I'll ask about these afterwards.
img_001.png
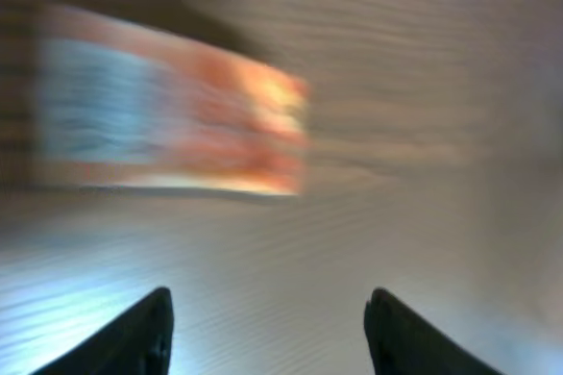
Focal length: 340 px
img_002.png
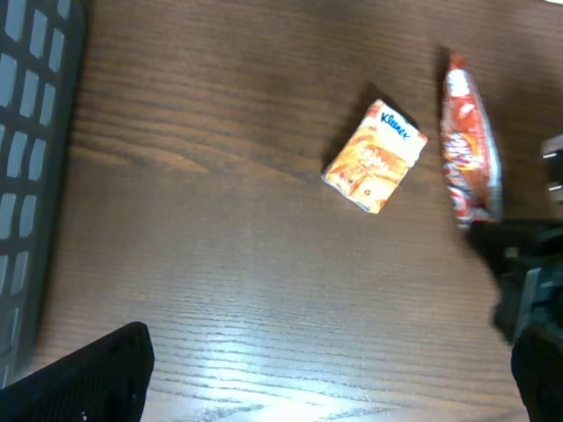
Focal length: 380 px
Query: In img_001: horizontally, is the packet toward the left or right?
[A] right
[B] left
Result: B
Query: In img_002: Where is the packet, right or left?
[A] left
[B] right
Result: B
